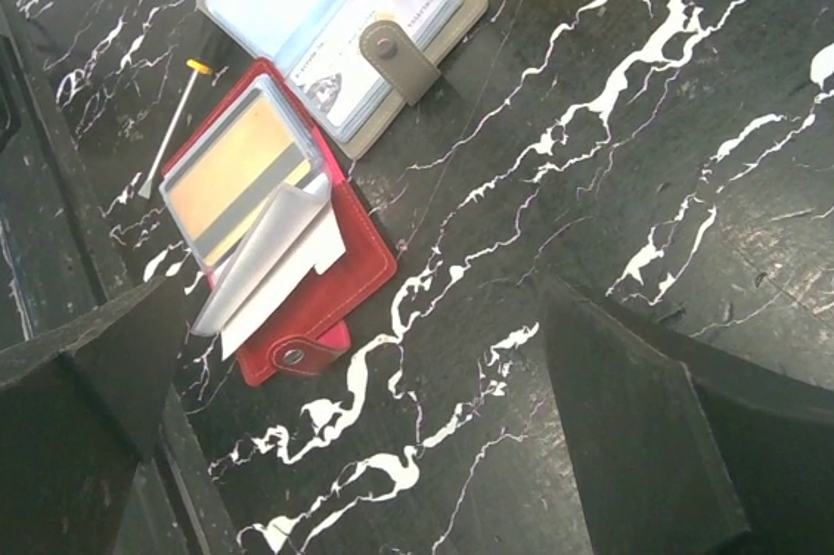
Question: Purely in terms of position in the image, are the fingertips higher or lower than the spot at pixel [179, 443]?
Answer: The fingertips are higher in the image.

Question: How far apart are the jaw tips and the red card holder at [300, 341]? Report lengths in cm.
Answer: The red card holder at [300, 341] is 13.9cm away.

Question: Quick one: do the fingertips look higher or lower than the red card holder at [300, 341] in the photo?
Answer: The fingertips are higher in the photo.

